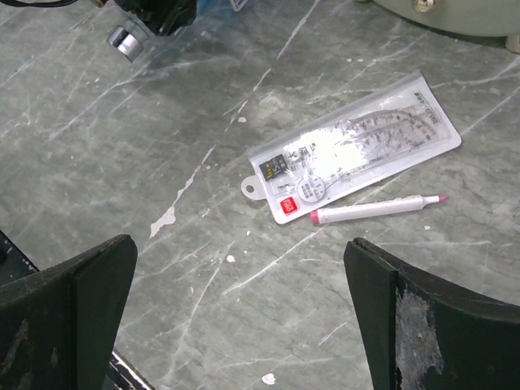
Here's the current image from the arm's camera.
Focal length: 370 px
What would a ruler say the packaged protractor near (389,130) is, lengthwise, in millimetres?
approx. 189 mm

